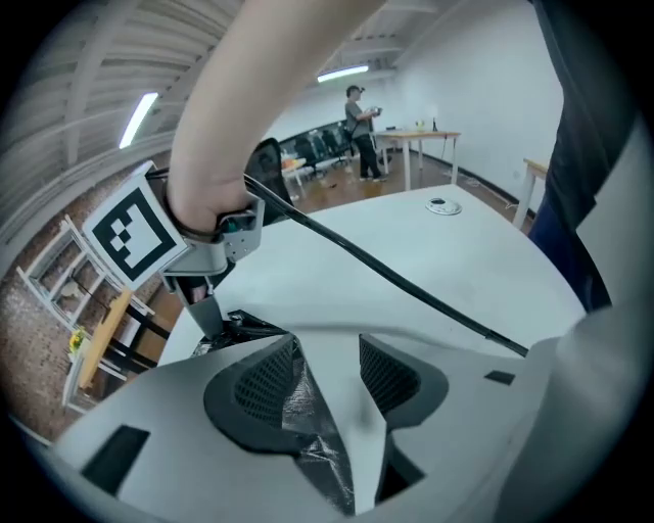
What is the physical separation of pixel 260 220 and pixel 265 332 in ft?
0.400

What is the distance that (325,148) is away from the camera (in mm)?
4176

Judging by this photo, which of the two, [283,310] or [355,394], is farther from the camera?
[283,310]

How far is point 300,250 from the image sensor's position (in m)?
0.248

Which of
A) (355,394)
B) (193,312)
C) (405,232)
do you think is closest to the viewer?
(355,394)

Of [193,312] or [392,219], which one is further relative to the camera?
[392,219]

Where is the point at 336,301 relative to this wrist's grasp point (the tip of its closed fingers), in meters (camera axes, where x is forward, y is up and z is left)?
(0.054, 0.005, -0.006)

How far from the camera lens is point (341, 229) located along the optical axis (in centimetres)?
25.9

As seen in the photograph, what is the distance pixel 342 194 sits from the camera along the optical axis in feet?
7.986

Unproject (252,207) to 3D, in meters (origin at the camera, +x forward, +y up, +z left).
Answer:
(0.153, 0.054, 0.076)

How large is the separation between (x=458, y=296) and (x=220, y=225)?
24.2 cm

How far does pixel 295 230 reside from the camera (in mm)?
298

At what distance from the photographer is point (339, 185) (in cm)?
282.9

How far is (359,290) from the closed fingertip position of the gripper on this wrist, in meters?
0.066

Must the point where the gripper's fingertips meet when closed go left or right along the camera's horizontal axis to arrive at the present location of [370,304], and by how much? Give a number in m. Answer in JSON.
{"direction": "right", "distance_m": 0.039}

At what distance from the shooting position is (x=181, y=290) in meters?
0.115

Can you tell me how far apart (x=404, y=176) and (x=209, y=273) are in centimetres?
309.8

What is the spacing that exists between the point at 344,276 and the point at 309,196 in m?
2.924

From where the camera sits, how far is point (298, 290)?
0.626 feet

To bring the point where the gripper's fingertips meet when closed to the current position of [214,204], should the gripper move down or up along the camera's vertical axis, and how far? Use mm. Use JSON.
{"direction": "up", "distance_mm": 100}

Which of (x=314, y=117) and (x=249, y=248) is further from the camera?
(x=314, y=117)

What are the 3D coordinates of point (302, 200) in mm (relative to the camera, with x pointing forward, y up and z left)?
(2762, 1070, 391)

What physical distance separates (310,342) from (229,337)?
103 millimetres

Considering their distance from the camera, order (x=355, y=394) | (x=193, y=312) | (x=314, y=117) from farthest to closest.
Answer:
1. (x=314, y=117)
2. (x=193, y=312)
3. (x=355, y=394)

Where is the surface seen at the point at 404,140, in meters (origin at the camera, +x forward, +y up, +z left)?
(1.395, 1.349, -0.917)

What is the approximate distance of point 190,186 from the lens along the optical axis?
0.293 feet

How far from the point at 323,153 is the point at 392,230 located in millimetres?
5175
